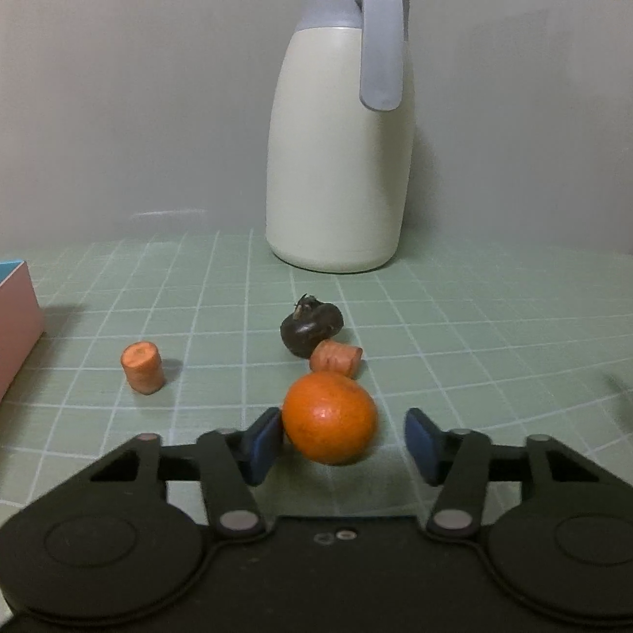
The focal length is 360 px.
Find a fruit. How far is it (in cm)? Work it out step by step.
Position in the image: (330, 416)
Endpoints: (284, 399), (373, 437)
Span in the image = sqrt((373 - 284)**2 + (437 - 399)**2) = 97 px
Physical span ~ 3.9 cm
Distance from the camera = focal length * physical span / span in the image = 360 * 3.9 / 97 = 14.5 cm
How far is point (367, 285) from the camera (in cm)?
30.1
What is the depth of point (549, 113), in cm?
39.3
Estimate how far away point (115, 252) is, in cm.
32.2
